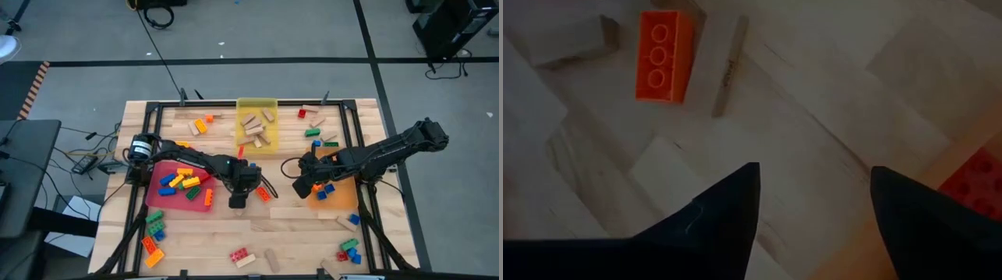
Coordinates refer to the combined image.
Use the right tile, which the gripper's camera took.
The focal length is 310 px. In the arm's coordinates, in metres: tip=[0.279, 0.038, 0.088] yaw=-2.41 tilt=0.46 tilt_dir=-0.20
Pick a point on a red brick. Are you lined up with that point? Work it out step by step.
Red brick: at (982, 182)
Going straight down, the gripper lands at: (848, 150)
Gap right in the picture ≈ 0.074 m
Gap up in the picture ≈ -0.014 m
Picture right, in the arm's axes = (cos(yaw), sin(yaw)) = (cos(-2.41), sin(-2.41)) = (-0.744, -0.668)
Picture up, in the arm's axes = (-sin(yaw), cos(yaw)) = (0.668, -0.744)
Move = gap right · picture right + gap up · picture up = 0.074 · (-0.744, -0.668) + (-0.014) · (0.668, -0.744) = (-0.064, -0.039) m
Target = tip + move = (0.279, 0.038) + (-0.064, -0.039) = (0.215, -0.001) m
Distance to move = √((-0.064)² + (-0.039)²) = 0.075 m
Lined up (within 0.02 m)? 0.075 ≥ 0.02, so no
